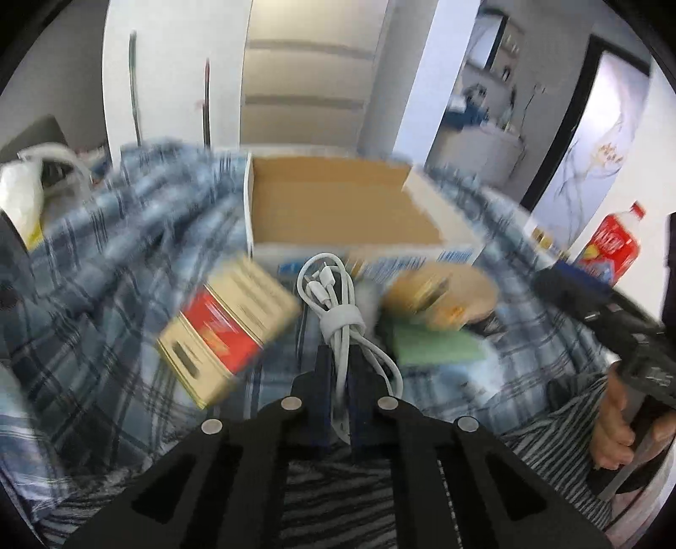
Q1. Point (462,228) is how far from the camera?
[A] 43.0 cm
[B] 28.1 cm
A1. [B]

Q2. Point (502,94) is how far from the camera?
[A] 132.3 cm
[B] 237.0 cm
[C] 73.9 cm
A2. [A]

Q3. Point (374,236) is how far from the camera?
[A] 45.3 cm
[B] 28.1 cm
A3. [B]

Q4. Point (494,154) is how far from the camera?
[A] 16.7 cm
[B] 66.3 cm
[C] 33.3 cm
[D] 132.2 cm
A4. [D]

Q5. Point (503,183) is how far from the camera?
[A] 71.8 cm
[B] 154.3 cm
[C] 33.4 cm
A5. [B]

Q6. Point (312,209) is how far from the camera?
[A] 20.4 cm
[B] 29.3 cm
A6. [B]

